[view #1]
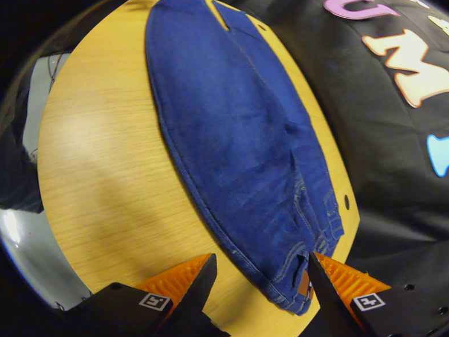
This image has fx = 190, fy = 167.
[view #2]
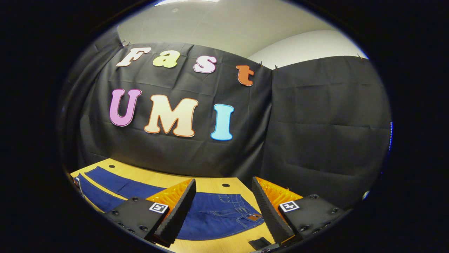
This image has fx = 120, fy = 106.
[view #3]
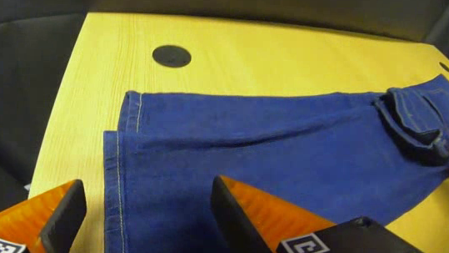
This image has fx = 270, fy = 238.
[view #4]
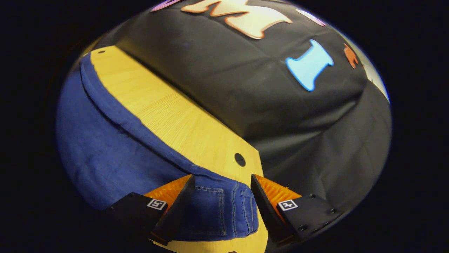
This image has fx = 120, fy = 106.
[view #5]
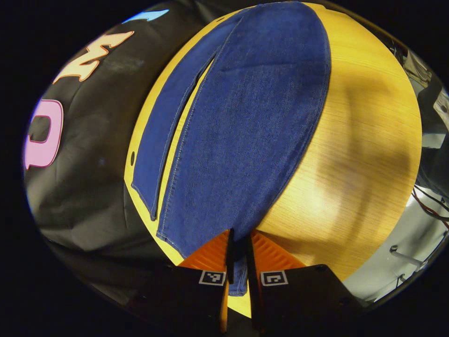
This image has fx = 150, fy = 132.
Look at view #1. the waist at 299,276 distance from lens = 0.20 metres
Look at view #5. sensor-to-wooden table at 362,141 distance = 0.07 metres
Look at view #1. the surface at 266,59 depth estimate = 0.36 metres
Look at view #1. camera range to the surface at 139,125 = 0.15 metres
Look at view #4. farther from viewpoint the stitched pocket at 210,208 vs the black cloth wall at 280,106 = The black cloth wall
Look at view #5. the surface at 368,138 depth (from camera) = 0.07 metres
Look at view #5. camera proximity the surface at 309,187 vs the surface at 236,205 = The surface at 309,187
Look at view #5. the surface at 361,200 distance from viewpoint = 0.07 metres
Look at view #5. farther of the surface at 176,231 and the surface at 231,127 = The surface at 176,231
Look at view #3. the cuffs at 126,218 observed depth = 0.21 metres
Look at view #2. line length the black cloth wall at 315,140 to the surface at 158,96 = 1.19 metres
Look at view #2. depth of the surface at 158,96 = 0.63 metres
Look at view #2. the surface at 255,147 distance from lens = 0.97 metres
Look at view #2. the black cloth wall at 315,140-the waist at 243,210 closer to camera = The waist
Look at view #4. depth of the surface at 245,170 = 0.33 metres
